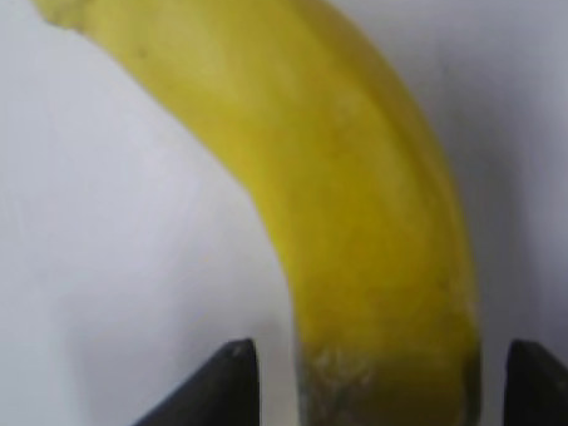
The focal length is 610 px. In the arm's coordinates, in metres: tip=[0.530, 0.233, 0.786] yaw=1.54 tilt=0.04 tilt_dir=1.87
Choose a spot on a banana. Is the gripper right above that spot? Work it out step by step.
Banana: pixel (256, 63)
Where the gripper would land: (383, 389)
Error right in the picture ≈ -0.021 m
Error up in the picture ≈ 0.062 m
Picture right, in the arm's axes = (cos(yaw), sin(yaw)) = (cos(1.54), sin(1.54)) = (0.031, 1.000)
Picture up, in the arm's axes = (-sin(yaw), cos(yaw)) = (-1.000, 0.031)
Move = error right × picture right + error up × picture up = -0.021 × (0.031, 1.000) + 0.062 × (-1.000, 0.031) = (-0.063, -0.019) m
Target = tip + move = (0.530, 0.233) + (-0.063, -0.019) = (0.467, 0.214) m
Distance to move = √((-0.063)² + (-0.019)²) = 0.066 m
Lined up (within 0.02 m)? 0.066 ≥ 0.02, so no
